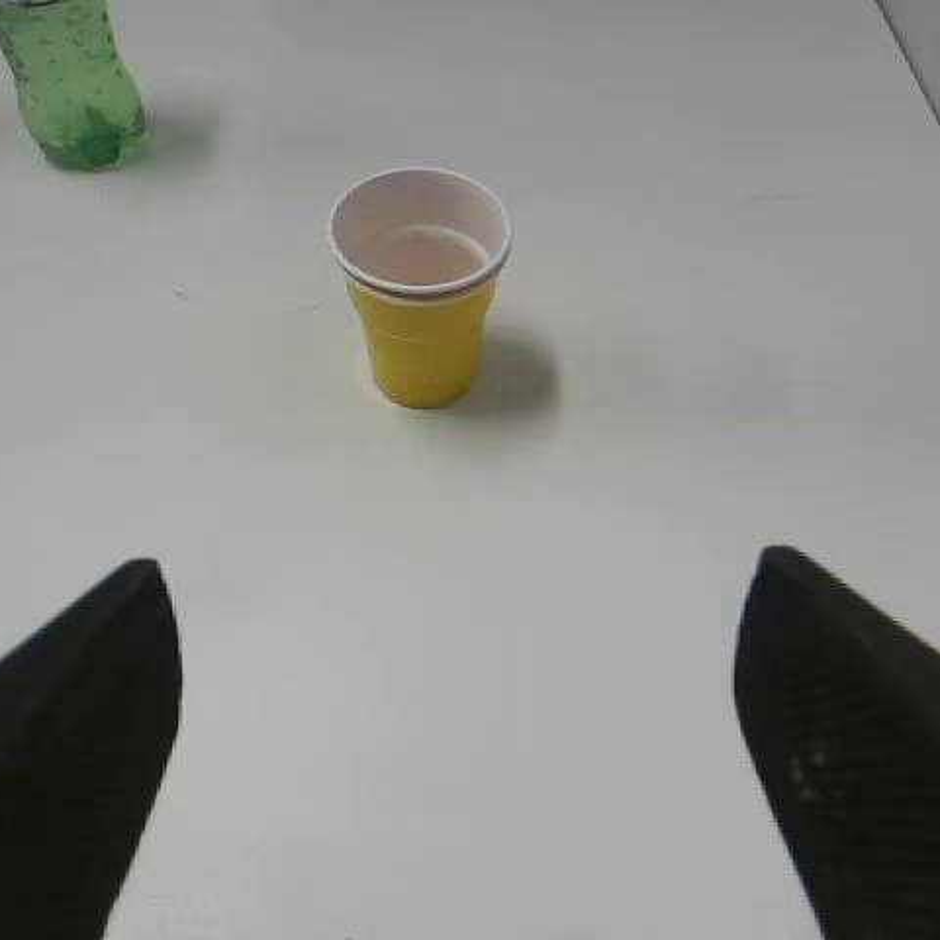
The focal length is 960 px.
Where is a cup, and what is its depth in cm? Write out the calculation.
Pixel: (420, 235)
Edges: (398, 170), (471, 387)
Size in the image = √((471 − 398)² + (387 − 170)²) = 229 px
Actual size ≈ 9.6 cm
Distance = focal length × actual size ÷ size in the image = 960 × 9.6 ÷ 229 = 40.2 cm
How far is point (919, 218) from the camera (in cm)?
49.5
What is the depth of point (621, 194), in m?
0.51
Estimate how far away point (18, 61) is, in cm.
46.3
